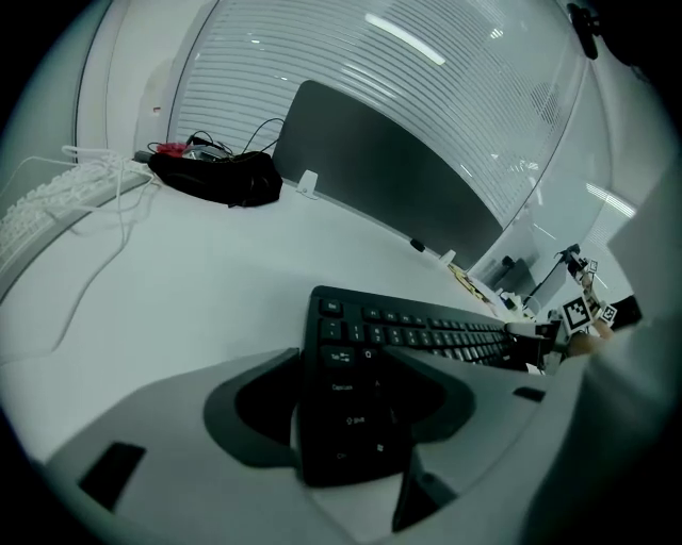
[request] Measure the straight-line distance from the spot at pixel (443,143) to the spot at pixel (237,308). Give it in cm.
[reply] ~57.1 centimeters
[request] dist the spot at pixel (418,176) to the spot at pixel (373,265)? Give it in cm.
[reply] ~29.4 centimeters
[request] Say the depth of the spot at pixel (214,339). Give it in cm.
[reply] ~8.9 centimeters
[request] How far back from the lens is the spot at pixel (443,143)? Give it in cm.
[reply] ~32.6 centimeters
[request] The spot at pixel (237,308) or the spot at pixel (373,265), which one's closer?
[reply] the spot at pixel (237,308)
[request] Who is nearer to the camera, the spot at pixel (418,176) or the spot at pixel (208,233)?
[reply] the spot at pixel (208,233)
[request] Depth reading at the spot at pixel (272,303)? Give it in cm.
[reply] ~13.2 centimeters
